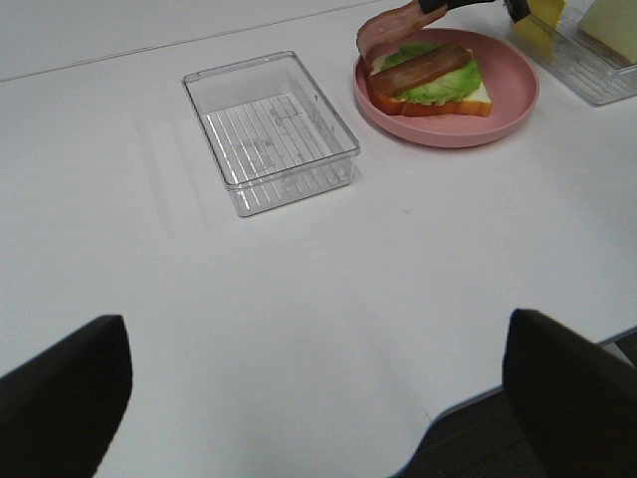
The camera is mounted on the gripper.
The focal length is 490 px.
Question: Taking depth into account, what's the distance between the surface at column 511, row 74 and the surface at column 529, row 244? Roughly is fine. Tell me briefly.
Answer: Looks like 25 centimeters.

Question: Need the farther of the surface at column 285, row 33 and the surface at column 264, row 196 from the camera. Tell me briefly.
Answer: The surface at column 285, row 33.

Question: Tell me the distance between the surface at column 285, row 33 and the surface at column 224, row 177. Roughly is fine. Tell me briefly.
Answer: Somewhere around 34 centimeters.

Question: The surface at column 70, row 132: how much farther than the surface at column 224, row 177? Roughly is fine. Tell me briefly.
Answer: Around 11 centimeters deeper.

